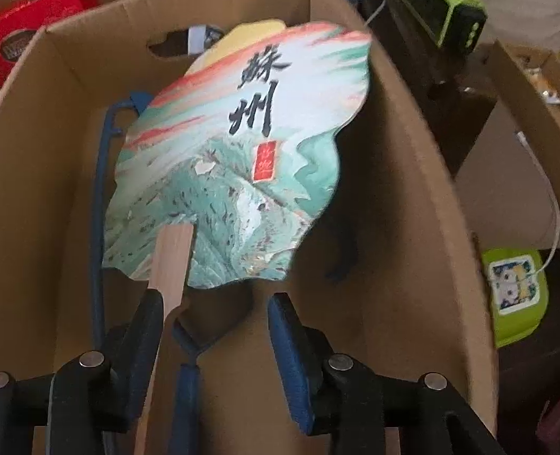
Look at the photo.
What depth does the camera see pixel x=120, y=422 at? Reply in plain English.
The range from the camera to pixel x=120, y=422 is 6cm.

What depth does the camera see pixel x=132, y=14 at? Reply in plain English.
The range from the camera to pixel x=132, y=14 is 20cm.

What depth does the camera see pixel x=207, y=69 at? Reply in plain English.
The range from the camera to pixel x=207, y=69 is 21cm.

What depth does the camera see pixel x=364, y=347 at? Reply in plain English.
The range from the camera to pixel x=364, y=347 is 19cm.

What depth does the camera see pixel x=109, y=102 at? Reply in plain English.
The range from the camera to pixel x=109, y=102 is 27cm.

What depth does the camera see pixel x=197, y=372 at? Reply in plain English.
The range from the camera to pixel x=197, y=372 is 18cm.

